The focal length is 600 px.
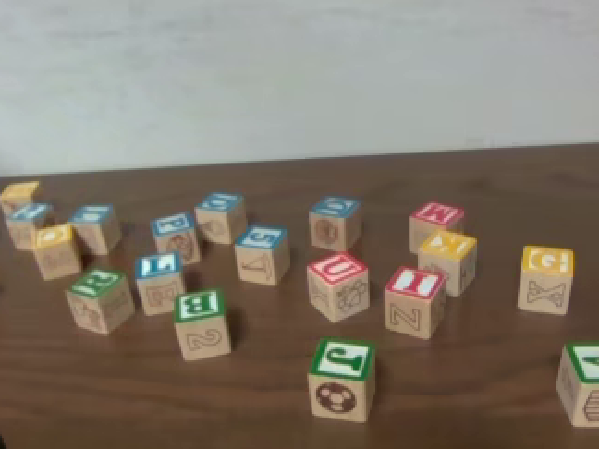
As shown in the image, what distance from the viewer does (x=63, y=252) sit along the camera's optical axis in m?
0.457

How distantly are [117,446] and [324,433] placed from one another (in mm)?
110

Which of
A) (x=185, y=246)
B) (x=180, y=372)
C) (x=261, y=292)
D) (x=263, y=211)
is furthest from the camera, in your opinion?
(x=263, y=211)

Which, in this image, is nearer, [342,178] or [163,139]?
[342,178]

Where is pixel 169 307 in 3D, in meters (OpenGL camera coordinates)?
(-0.089, -0.057, -0.409)

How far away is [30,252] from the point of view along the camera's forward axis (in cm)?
50.5

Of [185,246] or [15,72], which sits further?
[15,72]

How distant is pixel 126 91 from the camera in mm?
607

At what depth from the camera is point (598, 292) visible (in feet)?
1.270

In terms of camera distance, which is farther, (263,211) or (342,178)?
(342,178)

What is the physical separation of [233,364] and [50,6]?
0.410 metres

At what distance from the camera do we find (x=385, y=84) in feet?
1.921

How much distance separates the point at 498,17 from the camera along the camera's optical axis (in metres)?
0.549

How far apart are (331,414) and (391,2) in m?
0.388

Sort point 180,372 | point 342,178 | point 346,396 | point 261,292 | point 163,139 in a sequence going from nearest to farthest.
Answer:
point 346,396 → point 180,372 → point 261,292 → point 342,178 → point 163,139

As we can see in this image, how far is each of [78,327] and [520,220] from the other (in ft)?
1.121

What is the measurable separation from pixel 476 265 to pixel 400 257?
55 millimetres

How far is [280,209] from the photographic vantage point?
0.531m

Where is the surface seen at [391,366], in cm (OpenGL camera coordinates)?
(5.3, -8.3, -34.6)

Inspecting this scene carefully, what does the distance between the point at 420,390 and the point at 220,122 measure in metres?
0.378

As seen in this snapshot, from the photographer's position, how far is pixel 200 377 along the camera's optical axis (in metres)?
0.353

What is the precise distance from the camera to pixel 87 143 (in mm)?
639

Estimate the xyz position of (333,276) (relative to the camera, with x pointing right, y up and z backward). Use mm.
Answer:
(22, -33, -379)
